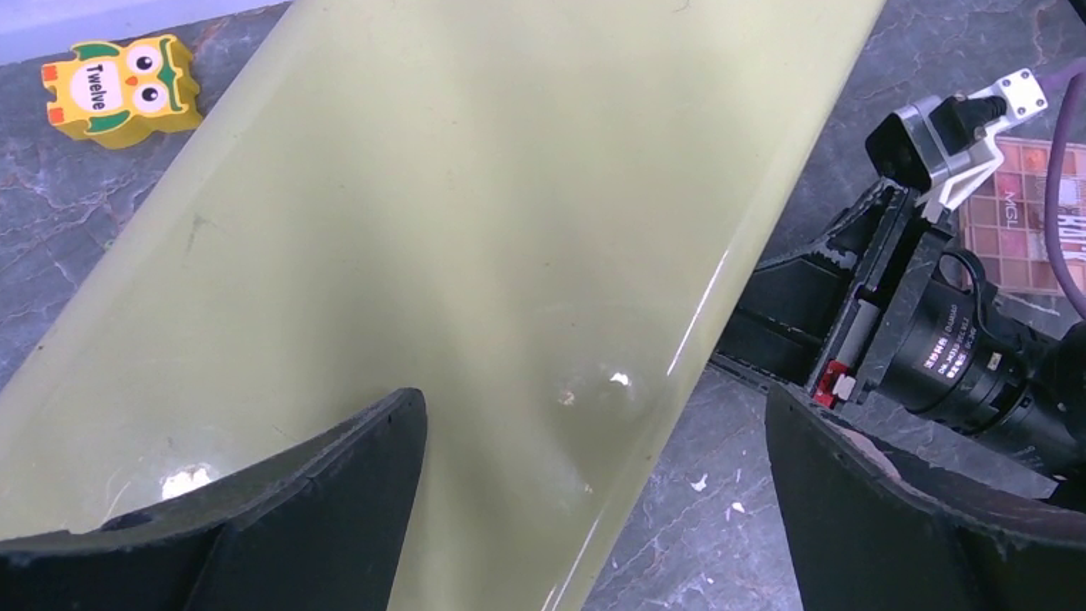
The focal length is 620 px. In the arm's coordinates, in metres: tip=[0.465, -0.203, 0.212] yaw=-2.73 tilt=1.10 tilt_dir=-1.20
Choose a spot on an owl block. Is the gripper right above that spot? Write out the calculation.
Owl block: at (123, 89)
Going straight down, the gripper lands at: (589, 406)
Offset right in the image ≈ -0.242 m
Offset up in the image ≈ 0.184 m
Image right, in the arm's axes = (cos(yaw), sin(yaw)) = (cos(-2.73), sin(-2.73)) = (-0.916, -0.400)
Image up, in the arm's axes = (-sin(yaw), cos(yaw)) = (0.400, -0.916)
Move = offset right × image right + offset up × image up = -0.242 × (-0.916, -0.400) + 0.184 × (0.400, -0.916) = (0.295, -0.072) m
Goal = tip + move = (0.465, -0.203) + (0.295, -0.072) = (0.760, -0.275) m
Length of the move = √(0.295² + (-0.072)²) = 0.304 m
Lined up (within 0.02 m)? 0.304 ≥ 0.02, so no
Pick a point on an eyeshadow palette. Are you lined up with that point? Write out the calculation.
Eyeshadow palette: at (1004, 208)
Going straight down, the gripper lands at: (589, 406)
Offset right in the image ≈ 0.274 m
Offset up in the image ≈ 0.139 m
Image right, in the arm's axes = (cos(yaw), sin(yaw)) = (cos(-2.73), sin(-2.73)) = (-0.916, -0.400)
Image up, in the arm's axes = (-sin(yaw), cos(yaw)) = (0.400, -0.916)
Move = offset right × image right + offset up × image up = 0.274 × (-0.916, -0.400) + 0.139 × (0.400, -0.916) = (-0.195, -0.237) m
Goal = tip + move = (0.465, -0.203) + (-0.195, -0.237) = (0.270, -0.440) m
Length of the move = √((-0.195)² + (-0.237)²) = 0.307 m
Lined up (within 0.02 m)? 0.307 ≥ 0.02, so no
